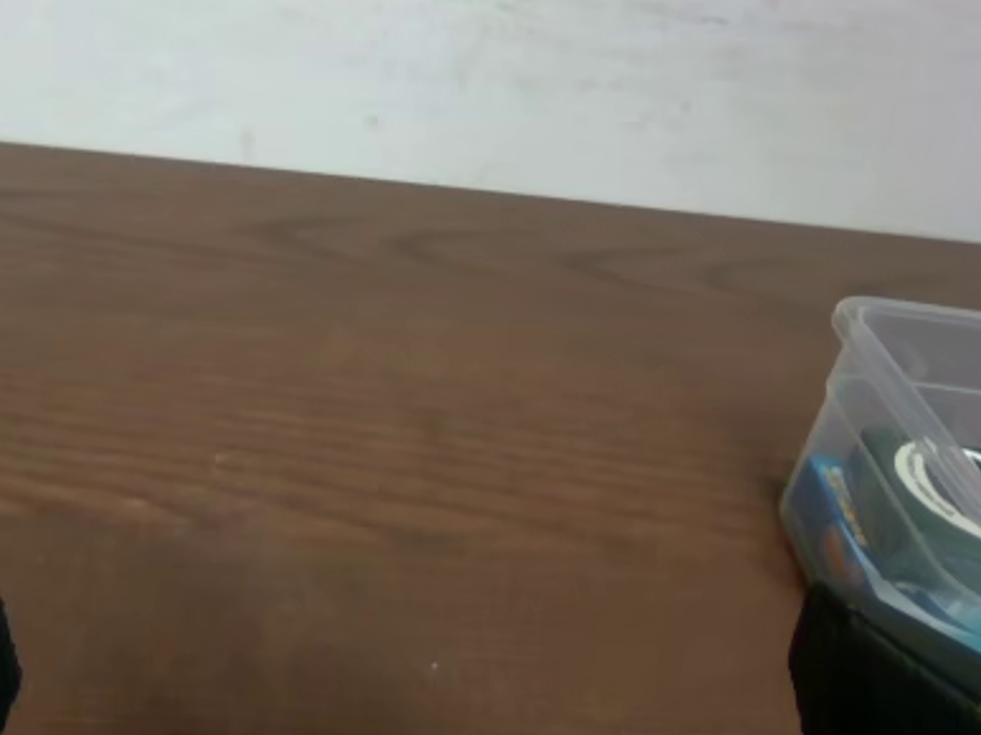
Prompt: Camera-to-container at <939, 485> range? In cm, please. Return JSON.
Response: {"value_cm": 25.4}

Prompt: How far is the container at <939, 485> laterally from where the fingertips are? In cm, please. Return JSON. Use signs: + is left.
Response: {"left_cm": -17.3}

